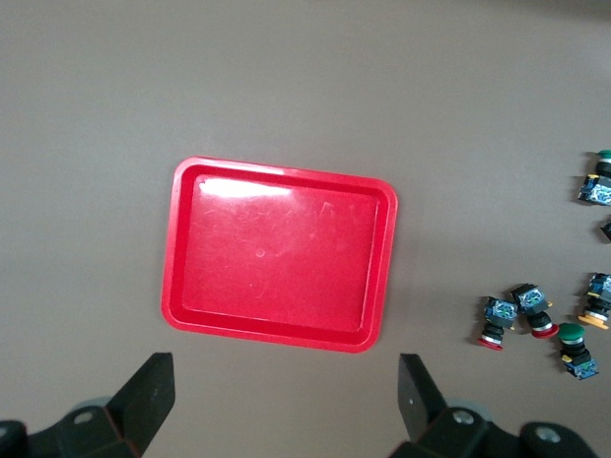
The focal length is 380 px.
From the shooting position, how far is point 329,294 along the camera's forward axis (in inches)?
23.65

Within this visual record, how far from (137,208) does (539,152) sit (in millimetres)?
631

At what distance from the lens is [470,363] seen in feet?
1.989

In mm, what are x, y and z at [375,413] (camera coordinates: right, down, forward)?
(115, 300, 613)

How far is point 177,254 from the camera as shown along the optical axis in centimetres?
58.2

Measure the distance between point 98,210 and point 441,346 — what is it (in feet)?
1.919

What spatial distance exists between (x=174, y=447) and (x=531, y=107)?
784 mm

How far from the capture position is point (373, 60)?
0.578m

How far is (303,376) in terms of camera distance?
0.611 meters

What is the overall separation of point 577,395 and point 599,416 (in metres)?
0.050

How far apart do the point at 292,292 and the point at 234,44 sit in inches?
15.35

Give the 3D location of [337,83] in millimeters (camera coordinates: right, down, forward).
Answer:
(49, -222, 582)

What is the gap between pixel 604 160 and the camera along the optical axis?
560mm

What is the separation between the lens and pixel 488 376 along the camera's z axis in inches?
23.90

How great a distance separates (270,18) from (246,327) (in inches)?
18.65

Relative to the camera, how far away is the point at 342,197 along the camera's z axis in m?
0.590

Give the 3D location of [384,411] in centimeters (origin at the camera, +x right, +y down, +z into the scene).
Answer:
(12.9, 29.6, 61.3)

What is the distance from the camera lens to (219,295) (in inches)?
23.81
